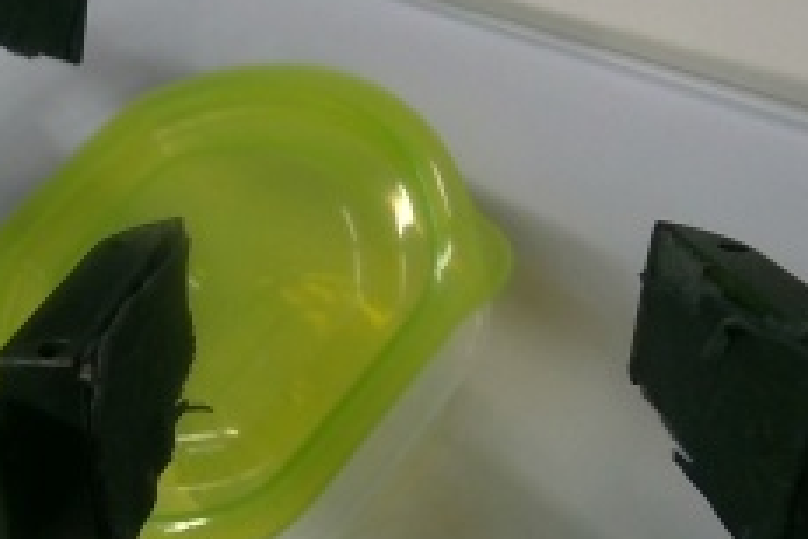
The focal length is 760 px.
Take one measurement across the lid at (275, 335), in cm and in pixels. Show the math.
Physical span ≈ 10.0 cm
Endpoints: (73, 155), (399, 446)
Apparent span = √((399 − 73)² + (446 − 155)²) = 437 px
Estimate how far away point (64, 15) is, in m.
0.189
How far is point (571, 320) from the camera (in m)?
0.181
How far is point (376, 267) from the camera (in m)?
0.137
